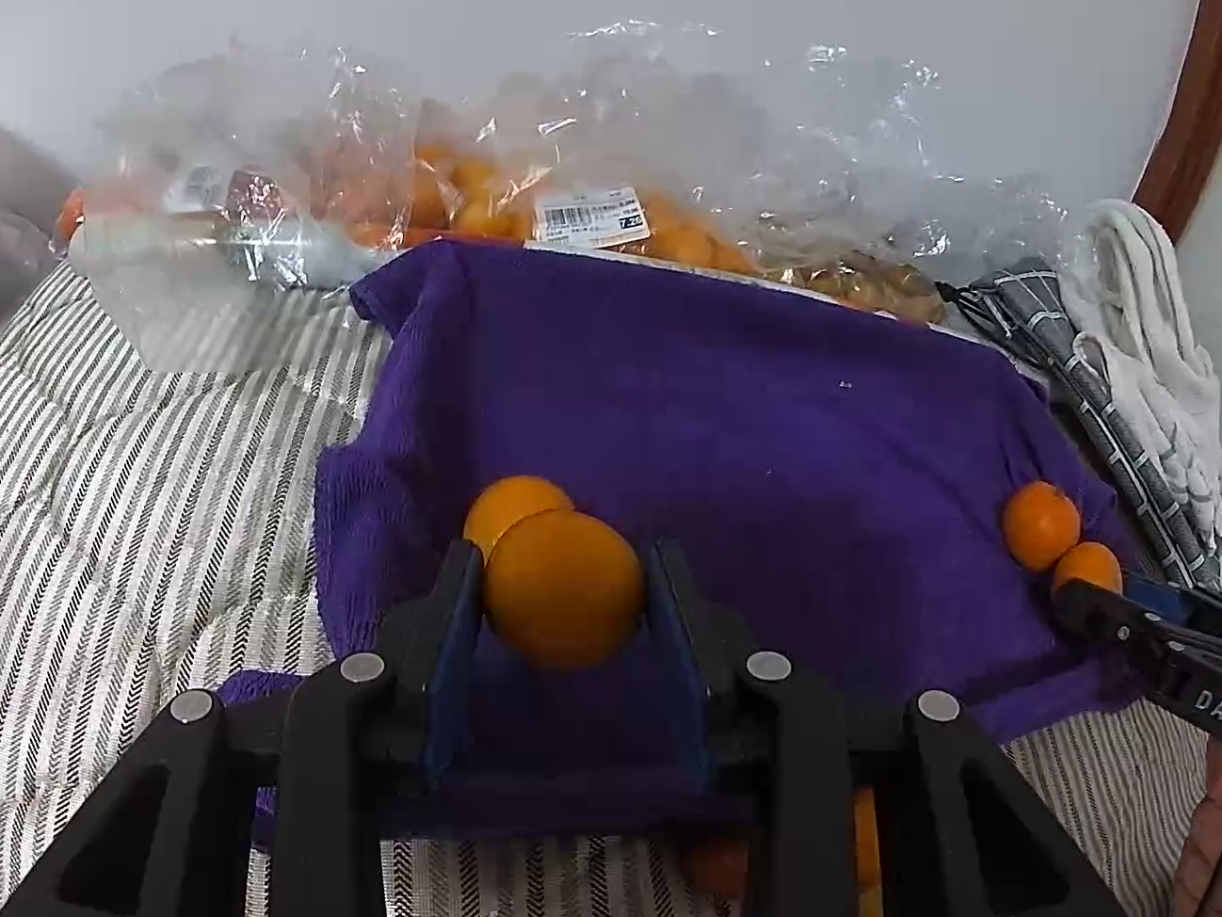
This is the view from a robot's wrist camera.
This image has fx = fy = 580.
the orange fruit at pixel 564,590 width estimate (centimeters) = 3.2
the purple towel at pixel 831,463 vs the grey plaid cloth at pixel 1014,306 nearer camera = purple towel
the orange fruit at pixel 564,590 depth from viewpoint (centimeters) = 10.5
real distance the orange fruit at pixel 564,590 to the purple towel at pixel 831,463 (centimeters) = 16.4
